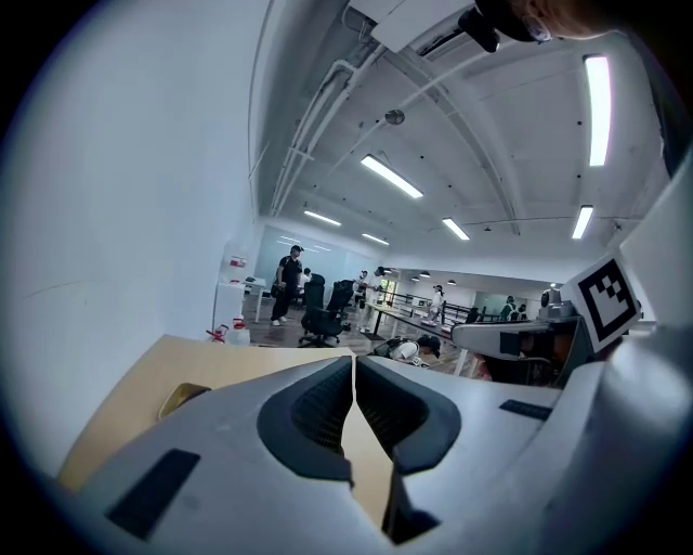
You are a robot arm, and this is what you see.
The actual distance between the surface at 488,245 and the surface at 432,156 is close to 308 cm.
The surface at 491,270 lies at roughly 361 cm from the camera.
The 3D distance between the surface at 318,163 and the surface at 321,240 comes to 236 cm.
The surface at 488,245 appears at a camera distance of 372 cm.
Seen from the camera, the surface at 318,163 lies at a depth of 328 cm.
